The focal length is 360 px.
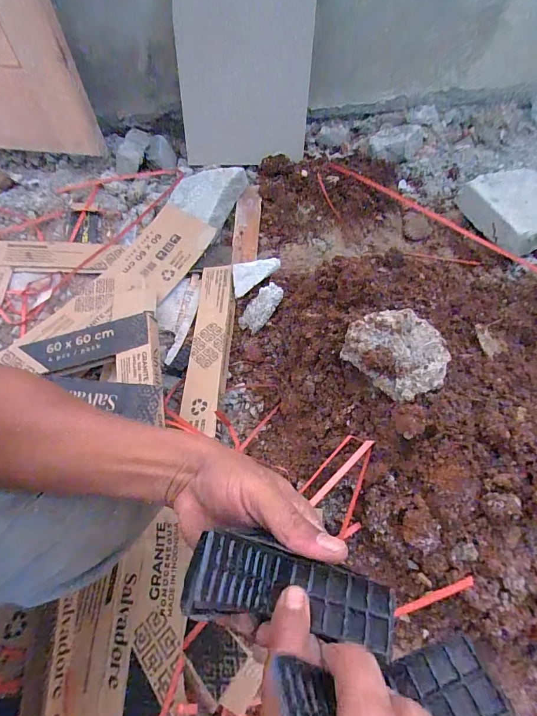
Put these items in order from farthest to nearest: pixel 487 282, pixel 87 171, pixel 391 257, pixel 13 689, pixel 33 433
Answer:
pixel 87 171
pixel 487 282
pixel 391 257
pixel 13 689
pixel 33 433

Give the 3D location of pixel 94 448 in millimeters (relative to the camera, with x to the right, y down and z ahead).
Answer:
(-137, 71, 278)

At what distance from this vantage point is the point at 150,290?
0.79 meters

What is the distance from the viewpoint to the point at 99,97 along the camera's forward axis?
109.9 cm

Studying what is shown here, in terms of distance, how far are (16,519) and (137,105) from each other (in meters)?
1.23

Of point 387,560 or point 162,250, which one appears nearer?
point 387,560

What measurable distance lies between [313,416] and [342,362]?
0.339 feet

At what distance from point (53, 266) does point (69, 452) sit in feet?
2.46

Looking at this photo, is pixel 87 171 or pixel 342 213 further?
pixel 87 171

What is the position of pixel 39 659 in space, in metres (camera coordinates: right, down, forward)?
(-0.307, 0.401, 0.470)

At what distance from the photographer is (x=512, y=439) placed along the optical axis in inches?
19.91

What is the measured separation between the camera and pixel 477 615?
478mm

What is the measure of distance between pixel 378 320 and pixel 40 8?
932 millimetres

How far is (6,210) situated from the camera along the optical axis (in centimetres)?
94.0

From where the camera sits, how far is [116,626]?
0.46 m

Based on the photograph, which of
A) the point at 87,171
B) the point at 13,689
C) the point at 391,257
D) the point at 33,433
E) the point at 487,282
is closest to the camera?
the point at 33,433

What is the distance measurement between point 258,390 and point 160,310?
31.1 centimetres

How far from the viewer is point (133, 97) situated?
1.09 metres

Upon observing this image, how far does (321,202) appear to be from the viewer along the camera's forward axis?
928 millimetres

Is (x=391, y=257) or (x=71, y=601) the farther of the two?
(x=391, y=257)

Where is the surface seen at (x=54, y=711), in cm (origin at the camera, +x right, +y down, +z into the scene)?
(-25.8, 42.4, 42.6)

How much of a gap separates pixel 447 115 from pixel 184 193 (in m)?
0.86

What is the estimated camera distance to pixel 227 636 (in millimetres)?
445
